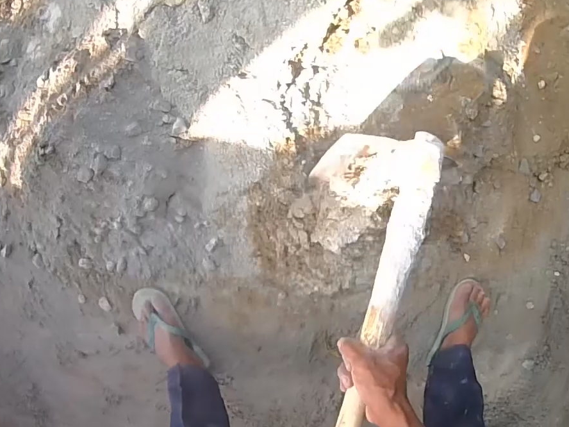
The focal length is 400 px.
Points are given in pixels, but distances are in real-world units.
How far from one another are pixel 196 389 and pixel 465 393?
57.3cm

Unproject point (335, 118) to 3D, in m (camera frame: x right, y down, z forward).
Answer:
(0.091, -0.176, 0.712)

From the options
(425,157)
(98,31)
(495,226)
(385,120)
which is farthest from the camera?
(495,226)

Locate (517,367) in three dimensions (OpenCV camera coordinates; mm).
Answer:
(676, 465, 957)

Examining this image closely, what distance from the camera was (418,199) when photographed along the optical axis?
0.437 meters

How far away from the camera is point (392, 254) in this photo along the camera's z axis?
45.5 cm

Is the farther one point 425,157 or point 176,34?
point 176,34

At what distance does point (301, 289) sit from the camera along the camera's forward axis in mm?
841

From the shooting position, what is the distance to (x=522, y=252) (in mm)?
852

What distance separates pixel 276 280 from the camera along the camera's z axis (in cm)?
84.7

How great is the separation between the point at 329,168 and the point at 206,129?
262 millimetres

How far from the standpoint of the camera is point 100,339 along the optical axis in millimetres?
924

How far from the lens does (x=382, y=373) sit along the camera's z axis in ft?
1.400

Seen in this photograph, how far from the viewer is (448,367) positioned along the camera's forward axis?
802 mm

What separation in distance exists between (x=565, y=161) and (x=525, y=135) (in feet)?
0.516

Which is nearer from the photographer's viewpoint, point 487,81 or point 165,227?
point 487,81

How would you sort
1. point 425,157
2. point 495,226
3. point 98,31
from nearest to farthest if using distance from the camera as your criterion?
point 425,157 < point 98,31 < point 495,226

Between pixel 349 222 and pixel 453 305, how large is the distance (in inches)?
17.62

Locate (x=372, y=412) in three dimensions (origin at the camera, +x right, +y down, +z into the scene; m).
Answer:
(0.098, 0.238, 0.422)

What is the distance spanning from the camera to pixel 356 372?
1.447 feet

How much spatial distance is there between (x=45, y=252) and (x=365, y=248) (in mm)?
740

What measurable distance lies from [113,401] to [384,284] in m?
0.932
